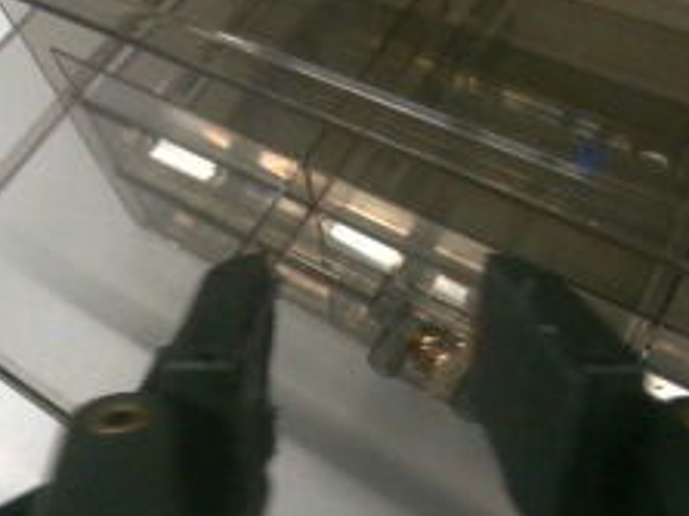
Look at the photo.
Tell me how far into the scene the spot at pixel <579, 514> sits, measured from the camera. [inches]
approximately 3.1 in
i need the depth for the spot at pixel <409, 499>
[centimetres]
approximately 18.9 cm
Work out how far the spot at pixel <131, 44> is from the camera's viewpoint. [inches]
approximately 5.5 in
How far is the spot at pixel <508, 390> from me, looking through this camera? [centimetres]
approximately 9.2 cm
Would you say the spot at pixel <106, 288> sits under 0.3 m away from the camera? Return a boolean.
true
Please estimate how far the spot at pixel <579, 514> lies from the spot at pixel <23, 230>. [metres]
approximately 0.221 m
